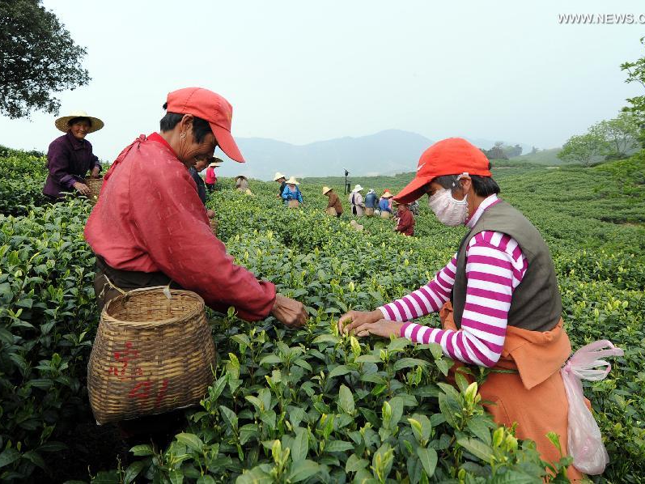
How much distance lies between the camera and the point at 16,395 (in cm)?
182

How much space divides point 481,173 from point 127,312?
1.89 metres

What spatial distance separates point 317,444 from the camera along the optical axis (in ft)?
4.22

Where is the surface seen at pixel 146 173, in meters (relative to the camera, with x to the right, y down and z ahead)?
(-0.84, -0.32, 1.78)

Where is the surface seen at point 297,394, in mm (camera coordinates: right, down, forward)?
(-108, 653, 1614)

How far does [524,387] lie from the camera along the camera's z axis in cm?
169

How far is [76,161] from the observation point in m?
5.39

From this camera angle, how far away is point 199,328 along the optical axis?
1.58 metres

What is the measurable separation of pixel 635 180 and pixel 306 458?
12870mm

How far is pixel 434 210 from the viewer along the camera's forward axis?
7.04ft

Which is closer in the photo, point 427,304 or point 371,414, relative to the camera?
point 371,414

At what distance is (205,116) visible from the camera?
6.67ft

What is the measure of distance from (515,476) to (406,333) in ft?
2.72

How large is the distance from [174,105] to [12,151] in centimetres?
1687

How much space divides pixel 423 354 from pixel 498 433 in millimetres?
747

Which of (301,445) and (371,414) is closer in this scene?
(301,445)

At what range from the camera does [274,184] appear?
30.2 m

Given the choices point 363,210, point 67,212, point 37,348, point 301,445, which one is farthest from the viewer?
point 363,210

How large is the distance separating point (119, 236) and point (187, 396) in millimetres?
868

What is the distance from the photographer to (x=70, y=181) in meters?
5.22

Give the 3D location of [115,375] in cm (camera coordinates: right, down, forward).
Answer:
(-80, 51, 145)

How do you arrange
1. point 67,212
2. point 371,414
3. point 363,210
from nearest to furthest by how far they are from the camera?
1. point 371,414
2. point 67,212
3. point 363,210
